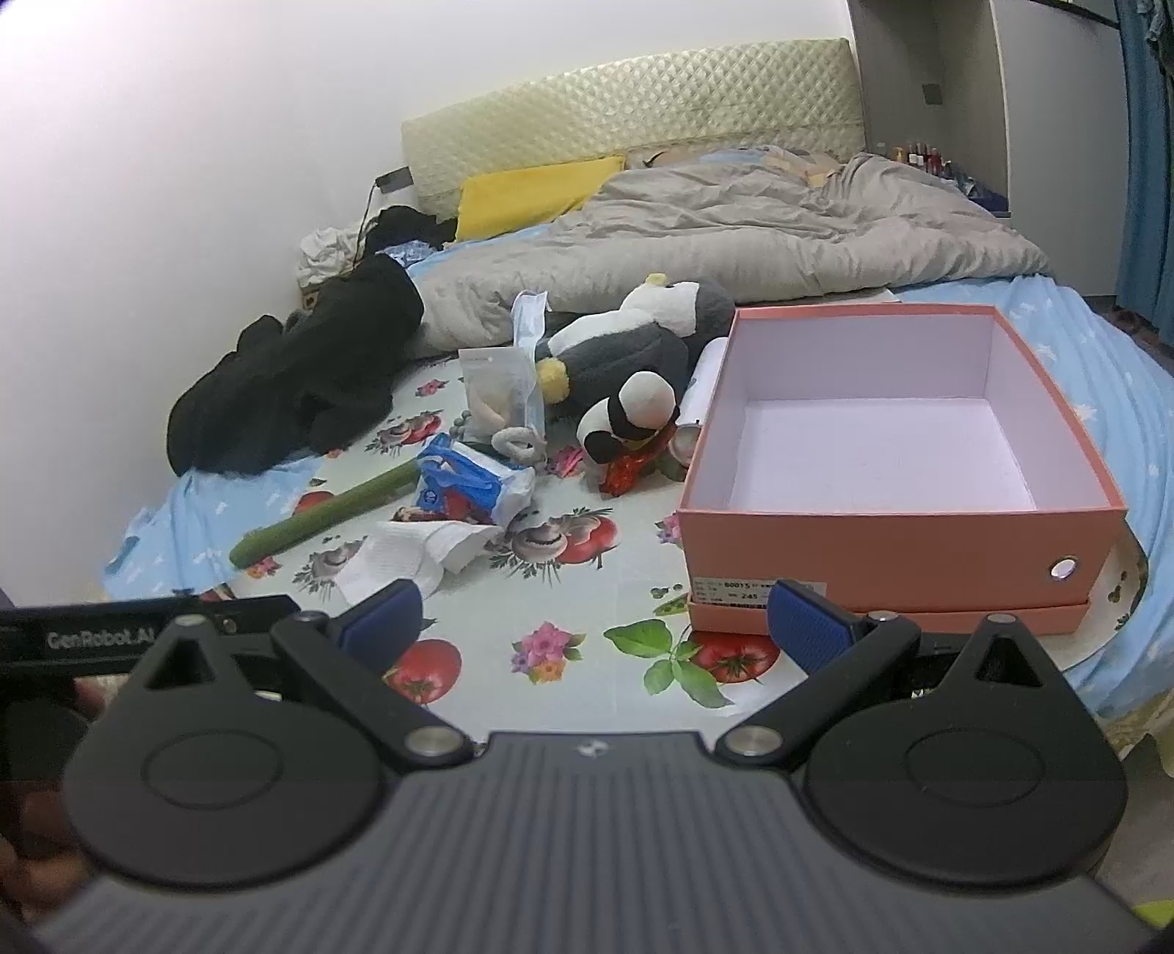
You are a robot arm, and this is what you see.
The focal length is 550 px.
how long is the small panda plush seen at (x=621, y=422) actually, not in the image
about 0.109 m
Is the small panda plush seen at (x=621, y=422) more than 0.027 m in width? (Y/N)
Y
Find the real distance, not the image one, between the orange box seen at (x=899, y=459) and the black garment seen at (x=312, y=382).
about 0.808 m
